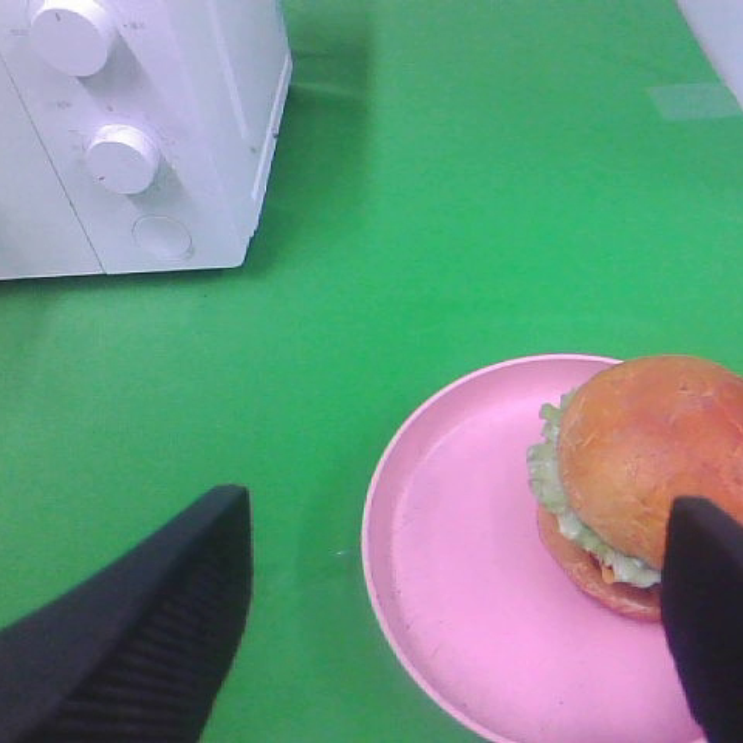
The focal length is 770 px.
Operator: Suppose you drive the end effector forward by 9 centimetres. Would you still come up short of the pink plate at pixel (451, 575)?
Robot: yes
